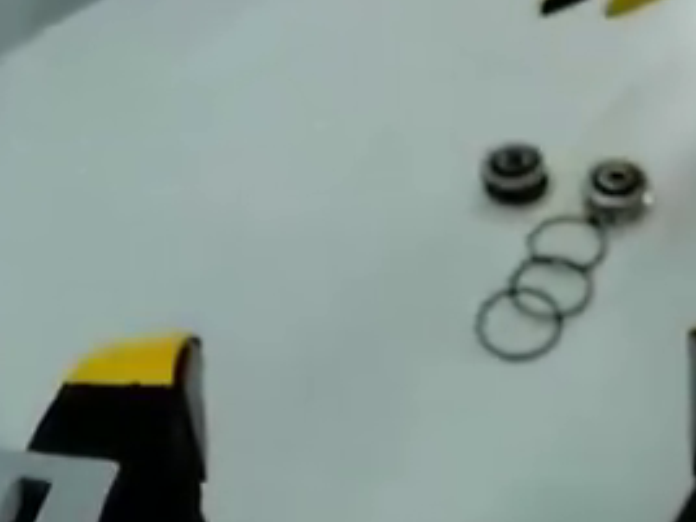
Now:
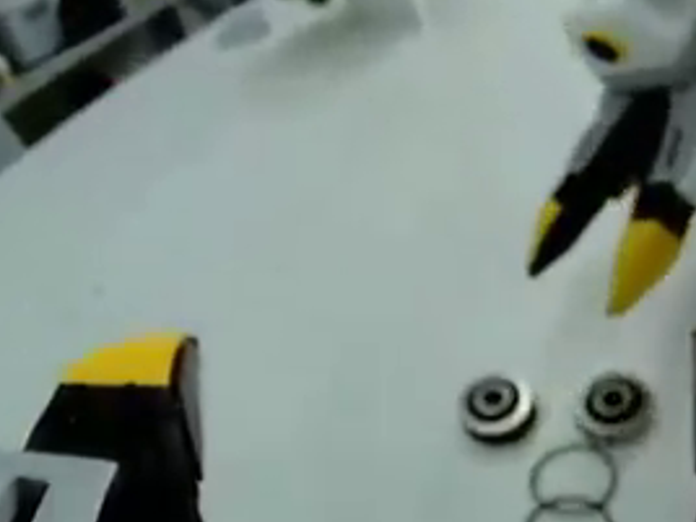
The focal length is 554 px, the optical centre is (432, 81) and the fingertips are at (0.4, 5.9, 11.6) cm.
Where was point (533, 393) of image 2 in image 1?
[548, 166]
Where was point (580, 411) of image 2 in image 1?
[586, 183]
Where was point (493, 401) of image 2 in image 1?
[514, 161]
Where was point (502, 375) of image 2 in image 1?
[526, 143]
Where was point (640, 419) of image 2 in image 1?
[636, 199]
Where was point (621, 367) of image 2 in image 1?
[628, 157]
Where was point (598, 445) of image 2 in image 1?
[596, 218]
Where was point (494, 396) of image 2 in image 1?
[516, 158]
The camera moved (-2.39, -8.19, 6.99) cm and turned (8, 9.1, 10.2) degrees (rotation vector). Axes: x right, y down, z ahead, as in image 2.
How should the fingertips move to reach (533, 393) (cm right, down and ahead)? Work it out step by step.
In image 1: (548, 166)
Lens distortion: too large to triangulate
Depth ≈ 27.4 cm
Right of the camera ≈ 5.7 cm
Down from the camera ≈ 17.6 cm
From the fingertips = (right, down, depth) - fingertips = (5.7, 17.6, 27.4) - (0.4, 5.9, 11.6) = (5.3, 11.7, 15.8) cm
If I closed now, would that point be between the fingertips? no
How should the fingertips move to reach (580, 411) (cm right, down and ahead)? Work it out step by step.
In image 1: (586, 183)
Lens distortion: too large to triangulate
Depth ≈ 24.3 cm
Right of the camera ≈ 7.7 cm
Down from the camera ≈ 17.1 cm
From the fingertips = (right, down, depth) - fingertips = (7.7, 17.1, 24.3) - (0.4, 5.9, 11.6) = (7.3, 11.2, 12.7) cm
If I closed now, would that point be between the fingertips? no
